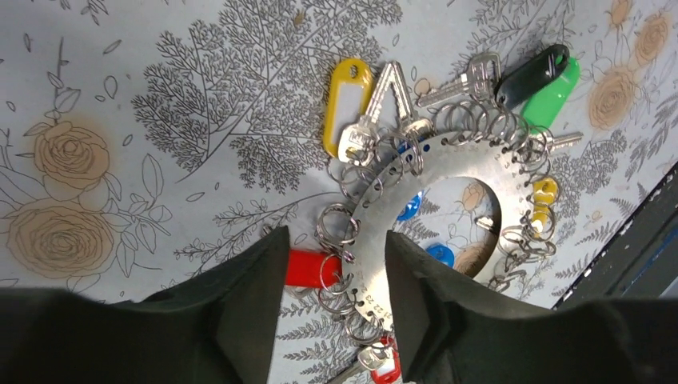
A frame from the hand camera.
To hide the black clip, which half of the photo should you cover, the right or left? right
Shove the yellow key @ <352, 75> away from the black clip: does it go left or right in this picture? left
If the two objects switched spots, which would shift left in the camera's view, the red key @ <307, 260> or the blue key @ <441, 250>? the blue key
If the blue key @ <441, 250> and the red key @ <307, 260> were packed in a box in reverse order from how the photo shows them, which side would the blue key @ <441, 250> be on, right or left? left
